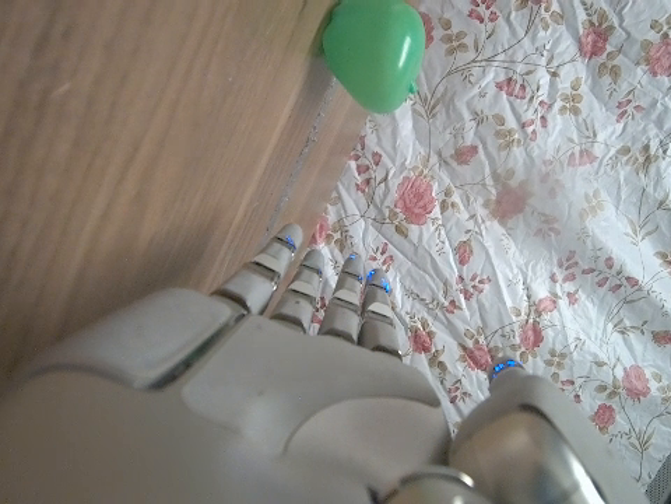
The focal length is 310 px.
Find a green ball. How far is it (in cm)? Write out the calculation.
Location: (375, 52)
Edges: (320, 57), (422, 57)
Size in pixels = 422 − 320 = 102 px
Actual size ≈ 7.6 cm
Distance = focal length × actual size / size in pixels = 310 × 7.6 / 102 = 23.1 cm
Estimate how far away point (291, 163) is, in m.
0.285
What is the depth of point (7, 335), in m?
0.104
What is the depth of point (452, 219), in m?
0.577
